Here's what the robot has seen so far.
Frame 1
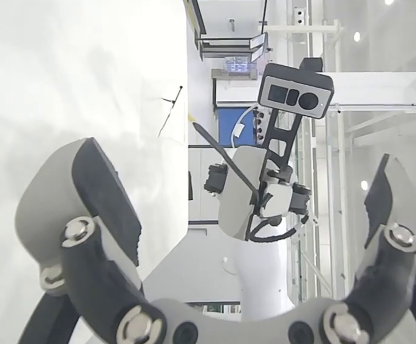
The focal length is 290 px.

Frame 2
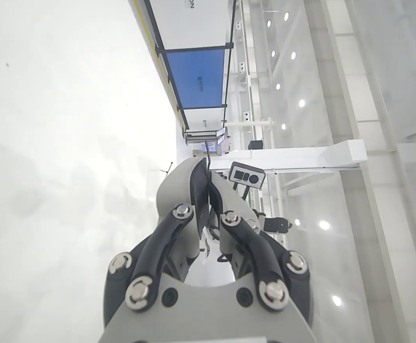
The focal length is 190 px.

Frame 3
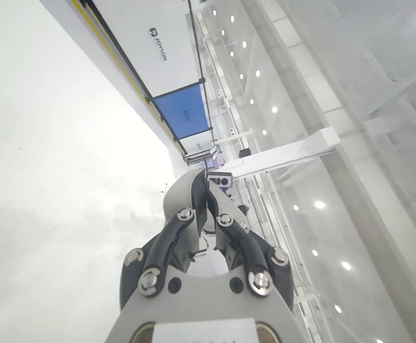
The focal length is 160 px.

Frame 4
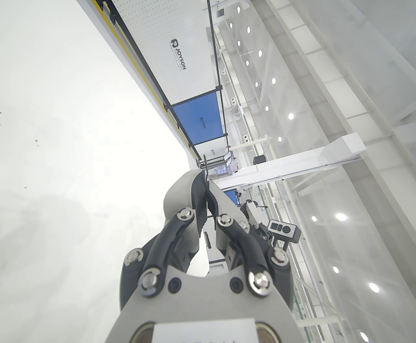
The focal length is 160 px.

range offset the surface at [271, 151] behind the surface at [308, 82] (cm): 159
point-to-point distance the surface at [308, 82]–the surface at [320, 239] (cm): 467
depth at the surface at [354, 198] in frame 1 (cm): 541
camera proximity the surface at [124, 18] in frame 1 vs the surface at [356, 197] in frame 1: surface at [124, 18] in frame 1
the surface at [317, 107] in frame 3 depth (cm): 321
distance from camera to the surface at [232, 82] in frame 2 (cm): 603
